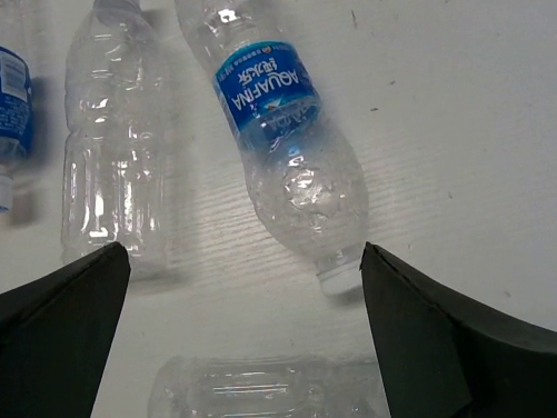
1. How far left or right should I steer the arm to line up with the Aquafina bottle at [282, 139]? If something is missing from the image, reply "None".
Looks like 1.7 centimetres to the right.
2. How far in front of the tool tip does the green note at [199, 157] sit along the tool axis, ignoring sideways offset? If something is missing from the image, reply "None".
None
